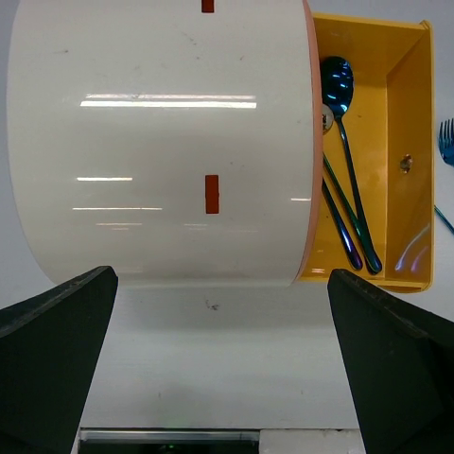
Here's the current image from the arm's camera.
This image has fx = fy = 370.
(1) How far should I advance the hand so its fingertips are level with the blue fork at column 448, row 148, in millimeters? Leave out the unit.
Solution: 304
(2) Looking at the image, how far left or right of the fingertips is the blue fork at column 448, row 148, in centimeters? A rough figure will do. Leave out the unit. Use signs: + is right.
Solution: +28
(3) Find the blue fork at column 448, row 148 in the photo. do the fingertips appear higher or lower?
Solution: lower
